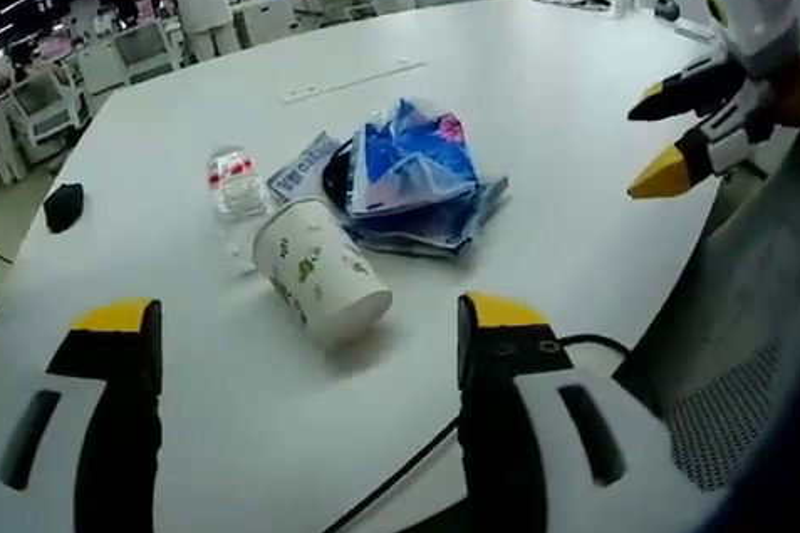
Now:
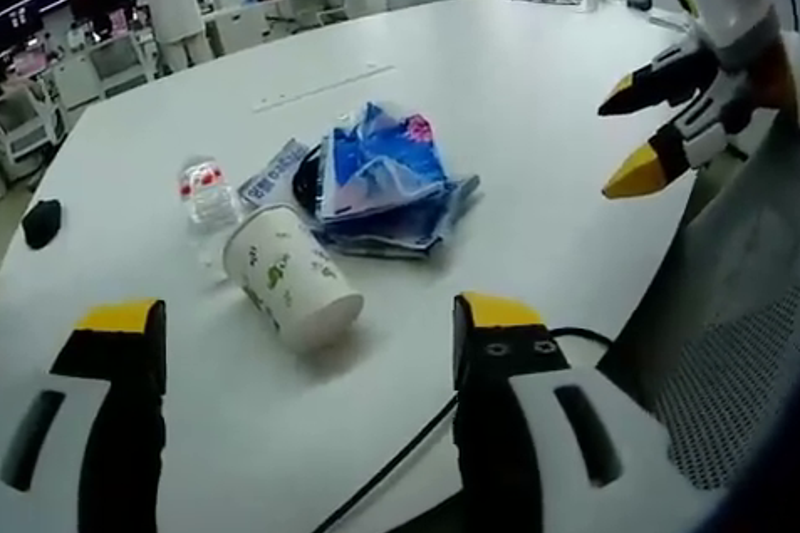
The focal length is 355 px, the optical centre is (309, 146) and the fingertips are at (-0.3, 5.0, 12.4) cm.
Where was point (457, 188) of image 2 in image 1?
[486, 190]
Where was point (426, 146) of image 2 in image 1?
[457, 145]
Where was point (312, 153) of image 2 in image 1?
[343, 147]
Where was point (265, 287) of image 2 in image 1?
[295, 280]
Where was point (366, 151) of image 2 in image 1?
[398, 148]
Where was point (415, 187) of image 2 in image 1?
[447, 185]
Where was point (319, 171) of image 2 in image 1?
[350, 166]
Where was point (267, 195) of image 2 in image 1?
[296, 187]
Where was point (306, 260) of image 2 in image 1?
[337, 254]
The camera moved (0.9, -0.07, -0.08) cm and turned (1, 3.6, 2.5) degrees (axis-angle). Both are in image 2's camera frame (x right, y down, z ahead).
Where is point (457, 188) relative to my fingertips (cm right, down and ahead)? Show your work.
Same point in image 1: (486, 190)
Lens distortion: too large to triangulate
Depth ~ 29.0 cm
Right of the camera ~ 12.9 cm
Down from the camera ~ 3.7 cm
Offset = (right, down, depth) - fingertips = (12.9, 3.7, 29.0) - (-0.3, 5.0, 12.4) = (13.2, -1.3, 16.6) cm
Between the fingers? no
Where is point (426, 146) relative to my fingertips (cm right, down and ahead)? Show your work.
Same point in image 1: (457, 145)
Lens distortion: small
With the camera's turn undone = (457, 145) rotated by (-1, -3.6, -2.5) degrees = (431, 145)
Disparity in x = 431 - 426 = 5 px, too small to triangulate
Depth ~ 32.1 cm
Right of the camera ~ 11.0 cm
Down from the camera ~ 0.0 cm
Offset = (right, down, depth) - fingertips = (11.0, 0.0, 32.1) - (-0.3, 5.0, 12.4) = (11.3, -5.0, 19.7) cm
Between the fingers? no
